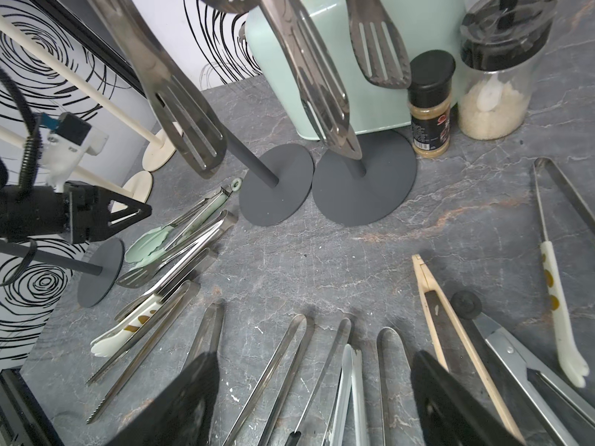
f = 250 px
the spice jar @ column 433, row 65 left-right relation to gripper - Right.
the mint-green appliance left-right relation to gripper - Right.
approach-axis distance from the jaw tips to the spice jar @ column 433, row 65 - 0.187 m.
remaining stroke from fingertips to the mint-green appliance - 0.203 m.
wrist frame vert delta from the gripper's centerline to the mint-green appliance - Up by 0.137 m.
